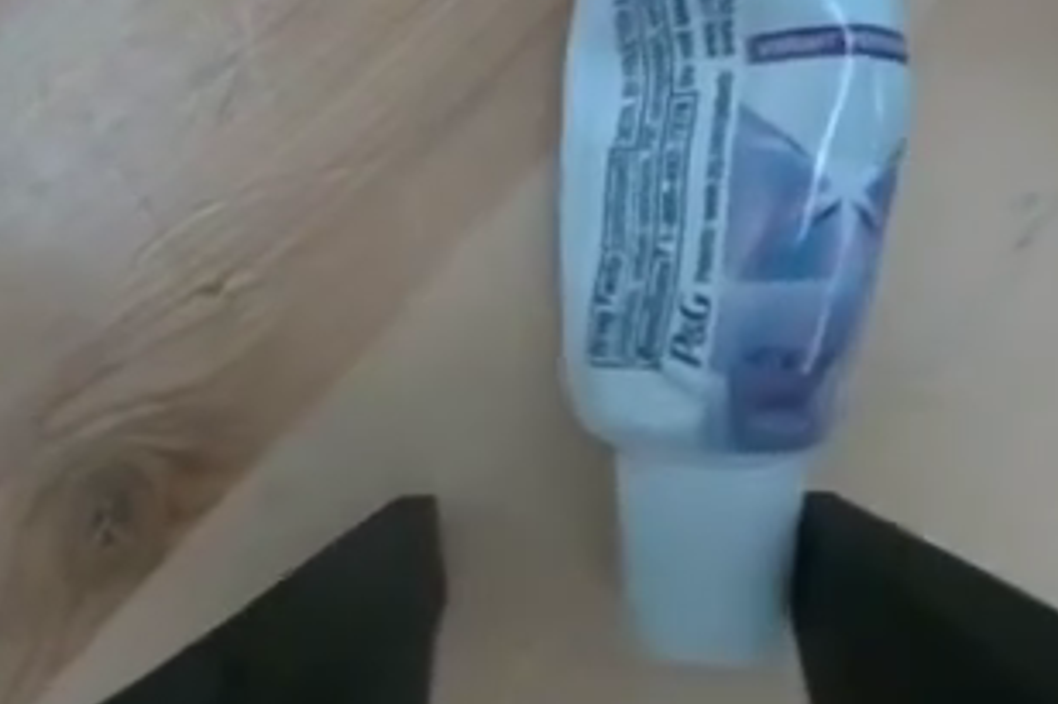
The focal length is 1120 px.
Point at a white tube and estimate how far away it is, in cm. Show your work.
Position in the image: (736, 56)
Endpoints: (561, 180), (894, 180)
Size in the image = 894 - 561 = 333 px
Real size: about 2.9 cm
Distance = focal length * real size / size in the image = 1120 * 2.9 / 333 = 9.8 cm
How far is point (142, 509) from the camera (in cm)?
10.4
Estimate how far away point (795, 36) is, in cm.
9.0
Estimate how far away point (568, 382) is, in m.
0.101
